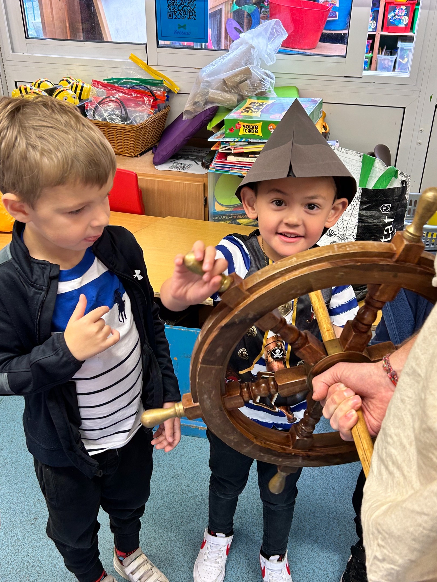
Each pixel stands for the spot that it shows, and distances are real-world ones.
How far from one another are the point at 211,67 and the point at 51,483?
1.84 m

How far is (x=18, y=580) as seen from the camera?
1416 mm

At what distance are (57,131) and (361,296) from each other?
117 cm

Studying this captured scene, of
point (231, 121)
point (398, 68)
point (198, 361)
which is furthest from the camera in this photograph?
point (398, 68)

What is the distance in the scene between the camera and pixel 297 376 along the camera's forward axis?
785 millimetres

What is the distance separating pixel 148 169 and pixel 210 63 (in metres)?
0.58

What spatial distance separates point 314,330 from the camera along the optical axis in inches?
40.5

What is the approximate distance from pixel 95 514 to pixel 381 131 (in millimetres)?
2074

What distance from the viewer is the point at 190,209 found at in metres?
2.30

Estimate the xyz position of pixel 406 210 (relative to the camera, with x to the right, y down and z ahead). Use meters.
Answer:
(0.67, -0.29, 1.70)

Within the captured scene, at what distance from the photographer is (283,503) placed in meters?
1.27

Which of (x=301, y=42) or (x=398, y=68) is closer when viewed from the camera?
(x=301, y=42)

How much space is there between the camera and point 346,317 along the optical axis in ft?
3.37

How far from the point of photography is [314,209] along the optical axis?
90 centimetres

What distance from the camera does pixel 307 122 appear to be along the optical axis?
2.80ft

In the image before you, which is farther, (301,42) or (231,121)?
(301,42)

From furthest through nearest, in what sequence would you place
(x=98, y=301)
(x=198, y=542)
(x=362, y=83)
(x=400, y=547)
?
(x=362, y=83) > (x=198, y=542) > (x=98, y=301) > (x=400, y=547)

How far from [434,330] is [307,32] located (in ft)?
7.19

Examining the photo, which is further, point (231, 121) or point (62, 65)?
point (62, 65)

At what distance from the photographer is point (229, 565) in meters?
1.48

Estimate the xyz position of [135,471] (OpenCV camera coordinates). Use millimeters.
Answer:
(-209, 455, 1193)

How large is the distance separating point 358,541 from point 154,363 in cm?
85

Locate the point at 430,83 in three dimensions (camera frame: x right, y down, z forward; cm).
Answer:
(97, -96, 217)
